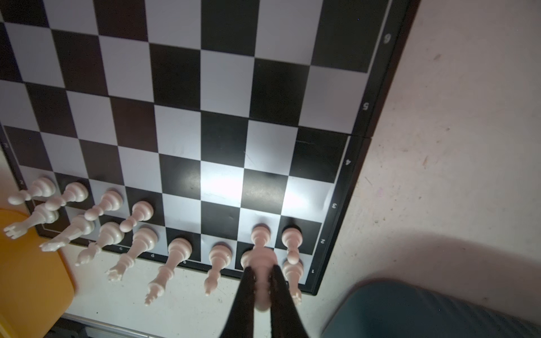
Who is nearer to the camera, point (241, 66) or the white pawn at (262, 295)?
the white pawn at (262, 295)
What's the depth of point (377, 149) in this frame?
approx. 13 centimetres
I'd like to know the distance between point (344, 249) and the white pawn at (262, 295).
approx. 12 centimetres
